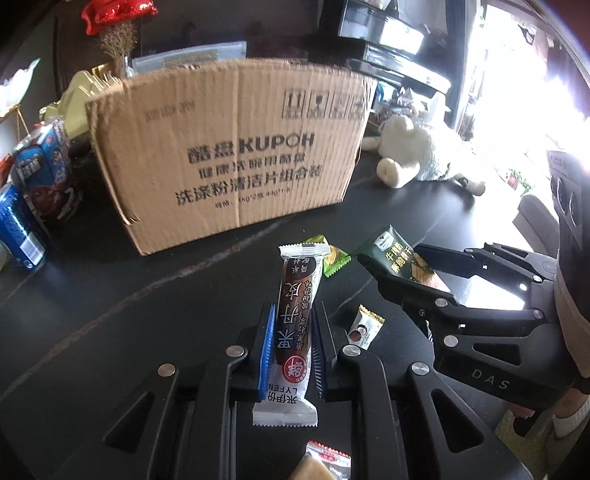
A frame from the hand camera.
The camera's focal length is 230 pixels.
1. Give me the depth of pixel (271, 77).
4.6 in.
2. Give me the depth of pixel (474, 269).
4.9 in.
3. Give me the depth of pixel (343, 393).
2.6 in.
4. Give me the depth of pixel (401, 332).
6.9 in.
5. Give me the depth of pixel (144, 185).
5.2 in.
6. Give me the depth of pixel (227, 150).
5.8 in.
